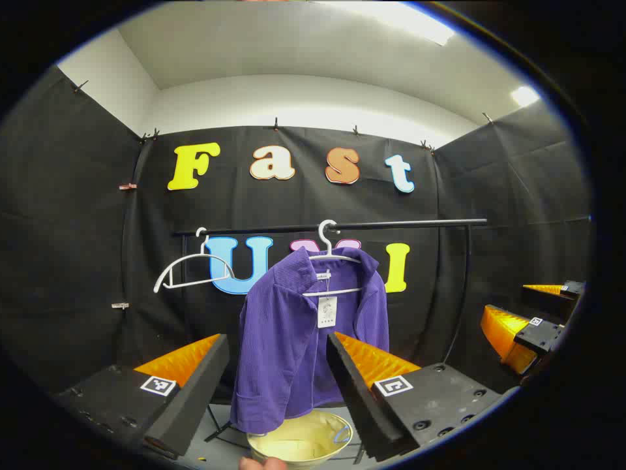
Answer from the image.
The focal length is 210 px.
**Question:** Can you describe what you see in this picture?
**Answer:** A purple garment with a white tag hangs from a black rail above a pale yellow basket, with colourful letters on the black backdrop and gripper jaws in the foreground.

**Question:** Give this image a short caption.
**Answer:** Purple jacket on a clothes rail

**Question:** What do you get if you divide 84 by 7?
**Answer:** 12

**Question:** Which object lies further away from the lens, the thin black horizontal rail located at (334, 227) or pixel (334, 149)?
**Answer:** pixel (334, 149)

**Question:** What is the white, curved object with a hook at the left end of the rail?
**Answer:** It is an empty white clothes hanger.

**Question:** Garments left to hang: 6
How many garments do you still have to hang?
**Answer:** 6 garments

